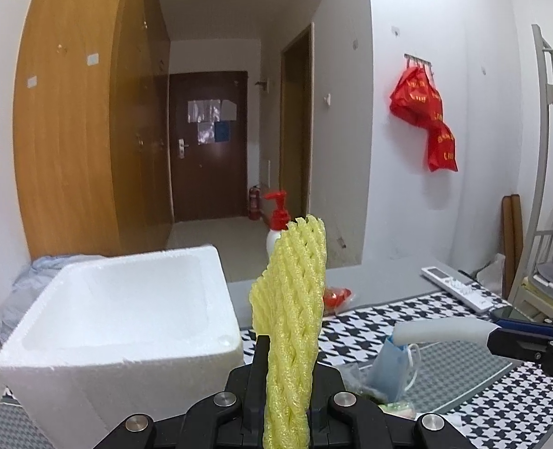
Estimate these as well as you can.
Between the point at <452, 91> and the point at <189, 246>, the one lying at greater depth is the point at <189, 246>.
Between the point at <178, 68> and the point at <67, 381>, the one lying at greater depth is the point at <178, 68>.
The image puts the point at <508, 131> at a depth of 1.62 m.
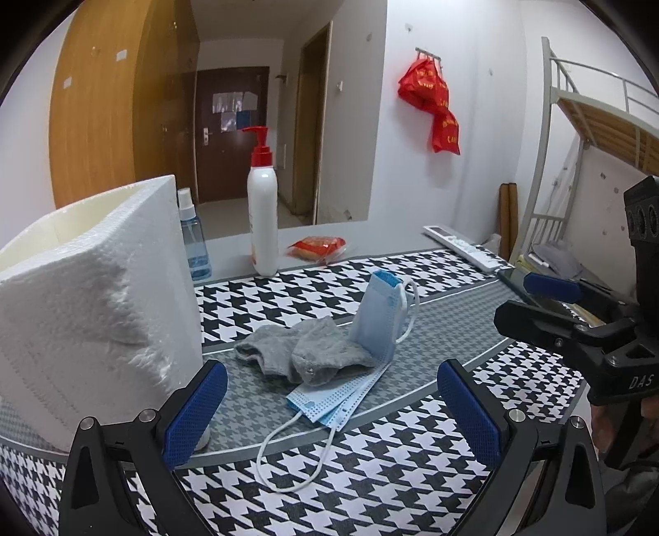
Between the point at <316, 106> and the point at <335, 211>, the one lying at greater depth is the point at <316, 106>.
Between the point at <398, 104> and the point at <360, 292>, the one lying at greater depth is the point at <398, 104>.
The image puts the point at <384, 165> at a depth of 1.28 m.
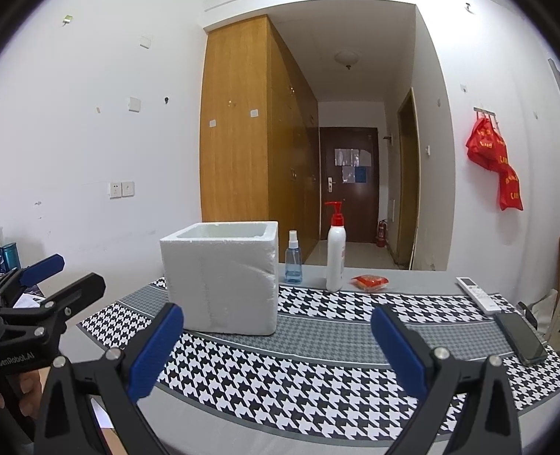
Between the point at <305, 430> and the point at <314, 176>, the one lying at greater depth is the point at <314, 176>.
Between the point at <384, 233> and the point at <188, 271>, the one lying at greater depth is the point at <384, 233>.
The image puts the point at <322, 270> at a depth of 0.62 m.
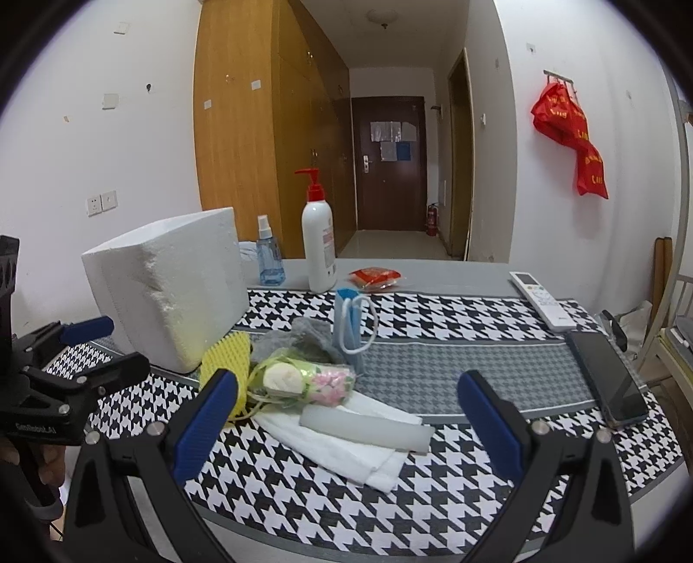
Between the point at <488, 142> and the point at <397, 115>, the one lying at greater depth is the point at <397, 115>.
Between the point at <476, 285> and the point at <311, 419>, the one lying at greater depth is the point at <476, 285>.
The image puts the point at <399, 268> at a depth of 0.51 m.
